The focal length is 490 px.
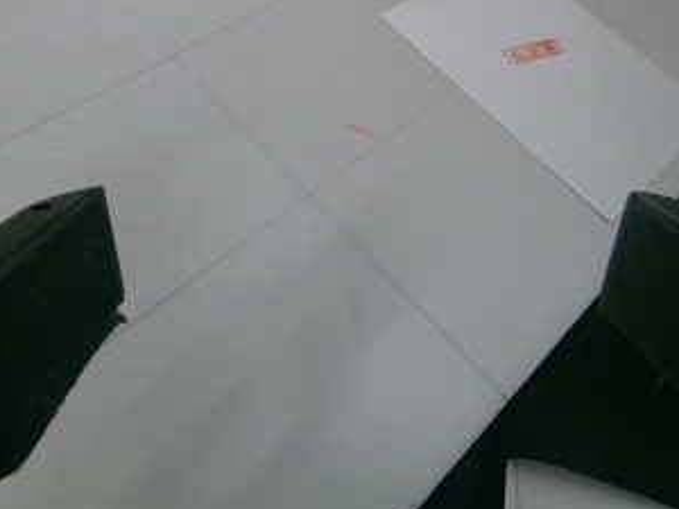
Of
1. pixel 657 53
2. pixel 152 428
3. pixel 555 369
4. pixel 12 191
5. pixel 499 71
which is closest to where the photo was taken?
pixel 152 428

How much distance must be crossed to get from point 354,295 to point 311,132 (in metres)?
0.075

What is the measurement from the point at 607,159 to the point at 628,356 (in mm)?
90

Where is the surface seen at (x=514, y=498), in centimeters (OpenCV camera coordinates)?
(6.6, 9.2, 18.6)

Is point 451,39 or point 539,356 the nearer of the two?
point 539,356

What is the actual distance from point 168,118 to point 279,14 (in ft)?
0.266

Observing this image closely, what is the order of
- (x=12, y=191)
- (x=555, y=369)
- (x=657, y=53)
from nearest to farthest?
1. (x=12, y=191)
2. (x=555, y=369)
3. (x=657, y=53)

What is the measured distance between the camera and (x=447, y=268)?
0.635ft

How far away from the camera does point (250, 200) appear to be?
19.1 centimetres

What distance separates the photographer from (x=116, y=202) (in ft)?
0.595

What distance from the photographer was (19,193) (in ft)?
0.578

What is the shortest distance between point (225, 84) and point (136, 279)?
0.096 metres

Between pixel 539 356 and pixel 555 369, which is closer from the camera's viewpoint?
pixel 539 356

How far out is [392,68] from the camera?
23.3 centimetres

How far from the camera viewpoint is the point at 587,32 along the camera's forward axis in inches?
10.45

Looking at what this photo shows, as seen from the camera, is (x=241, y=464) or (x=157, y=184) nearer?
(x=241, y=464)

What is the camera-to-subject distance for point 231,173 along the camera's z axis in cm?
19.5

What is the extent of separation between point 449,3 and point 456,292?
163 millimetres

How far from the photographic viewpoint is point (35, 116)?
19.0 centimetres

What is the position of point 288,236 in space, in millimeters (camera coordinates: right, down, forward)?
(-20, -7, 187)

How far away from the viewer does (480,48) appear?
0.248 meters

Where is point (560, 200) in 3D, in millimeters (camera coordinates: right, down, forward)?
(96, -24, 216)

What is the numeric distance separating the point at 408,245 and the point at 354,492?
91 millimetres
